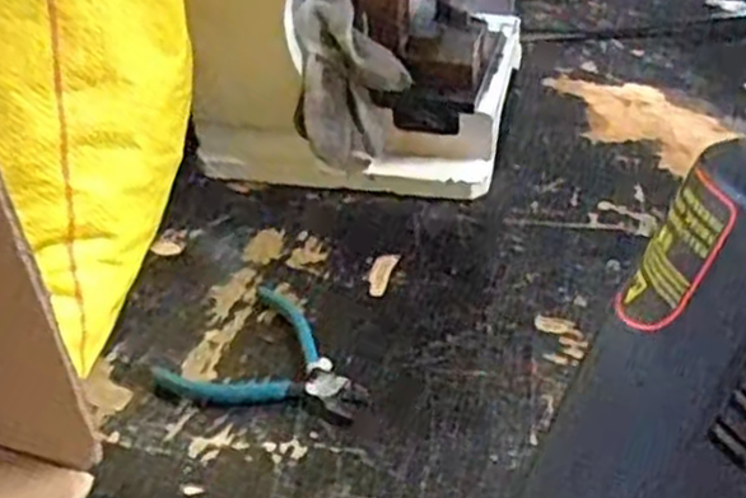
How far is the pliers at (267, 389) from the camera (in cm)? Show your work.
Edges: (156, 388), (362, 388)
Actual size parallel to the image plane ≈ 11.6 cm
Size in pixels = 362 - 156 = 206 px
Focal length ≈ 910 px
Depth = focal length × actual size / size in pixels = 910 × 11.6 / 206 = 51.2 cm
